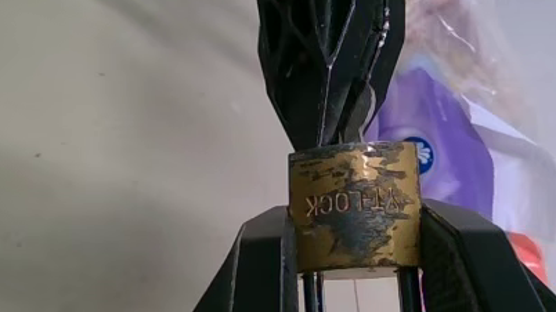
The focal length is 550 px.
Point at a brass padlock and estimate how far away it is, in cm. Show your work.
Location: (356, 203)
Opposite edges: (354, 144), (354, 275)
Size in pixels = 275 - 144 = 131 px
Actual size ≈ 2.3 cm
Distance = focal length · actual size / size in pixels = 550 · 2.3 / 131 = 9.7 cm
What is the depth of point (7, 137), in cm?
17.5
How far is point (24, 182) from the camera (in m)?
0.174
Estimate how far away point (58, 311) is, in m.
0.168
